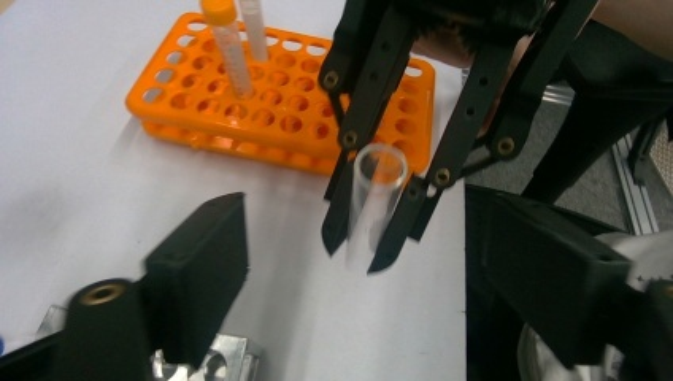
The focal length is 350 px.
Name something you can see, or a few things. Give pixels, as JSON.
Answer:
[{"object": "clear empty test tube", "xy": [373, 202]}]

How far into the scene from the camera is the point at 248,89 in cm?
27.1

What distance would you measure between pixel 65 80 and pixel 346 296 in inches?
13.21

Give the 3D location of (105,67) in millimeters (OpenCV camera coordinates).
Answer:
(-232, -124, 343)

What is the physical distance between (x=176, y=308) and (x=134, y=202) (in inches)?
10.03

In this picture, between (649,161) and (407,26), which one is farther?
(649,161)

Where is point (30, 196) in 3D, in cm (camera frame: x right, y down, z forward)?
(-24.5, 0.4, 27.3)

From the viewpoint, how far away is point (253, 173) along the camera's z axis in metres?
0.302

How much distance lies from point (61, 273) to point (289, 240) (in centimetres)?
16.6

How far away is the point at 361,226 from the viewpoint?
0.412 feet

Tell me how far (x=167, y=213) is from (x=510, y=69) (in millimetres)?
260

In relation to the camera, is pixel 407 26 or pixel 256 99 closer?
pixel 407 26

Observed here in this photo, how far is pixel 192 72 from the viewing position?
0.940ft

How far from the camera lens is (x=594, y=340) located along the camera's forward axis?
6.7 centimetres

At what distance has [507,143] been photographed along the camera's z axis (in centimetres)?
11.6

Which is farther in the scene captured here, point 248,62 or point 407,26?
point 248,62

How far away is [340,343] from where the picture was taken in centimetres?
24.4

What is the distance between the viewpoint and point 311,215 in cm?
28.8
